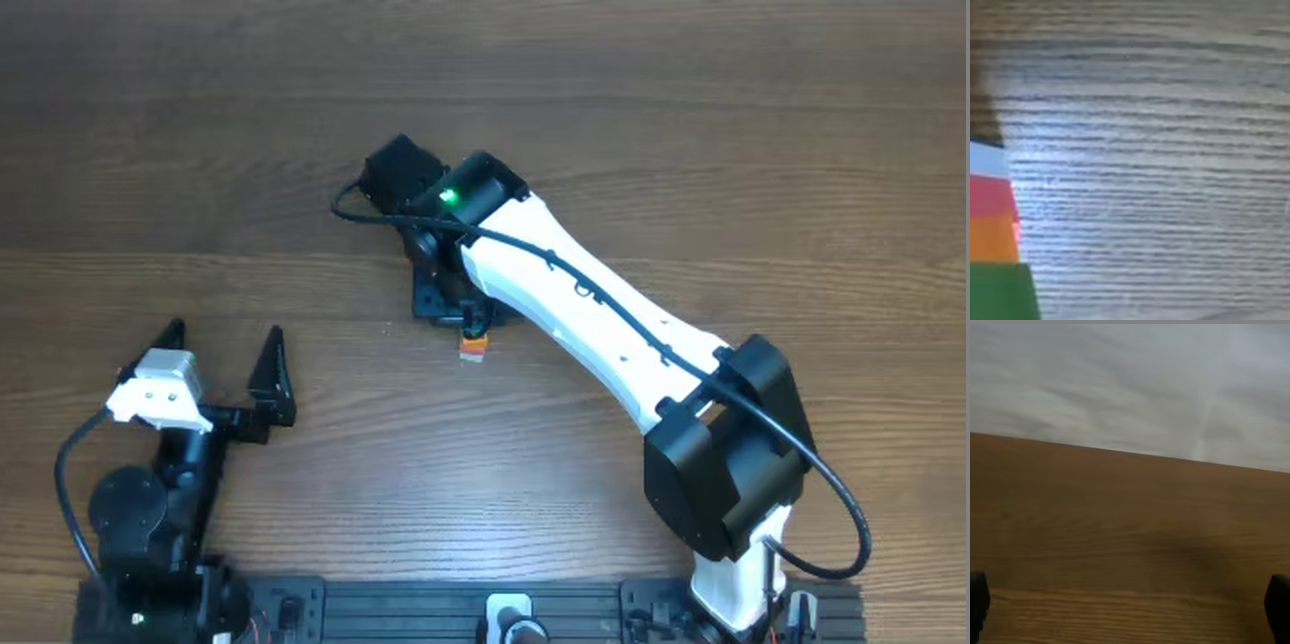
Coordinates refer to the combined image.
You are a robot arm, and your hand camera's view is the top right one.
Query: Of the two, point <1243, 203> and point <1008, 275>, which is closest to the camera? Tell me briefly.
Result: Point <1243, 203> and point <1008, 275> differ in depth, and the closer of them is point <1008, 275>.
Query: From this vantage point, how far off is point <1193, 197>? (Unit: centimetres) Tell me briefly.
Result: The z-distance from the camera to point <1193, 197> is 21.7 cm.
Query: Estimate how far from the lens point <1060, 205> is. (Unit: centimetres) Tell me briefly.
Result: Point <1060, 205> is at a depth of 20.6 cm.
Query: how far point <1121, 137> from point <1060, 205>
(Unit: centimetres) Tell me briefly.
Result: The real-world distance between point <1121, 137> and point <1060, 205> is approximately 2.8 cm.
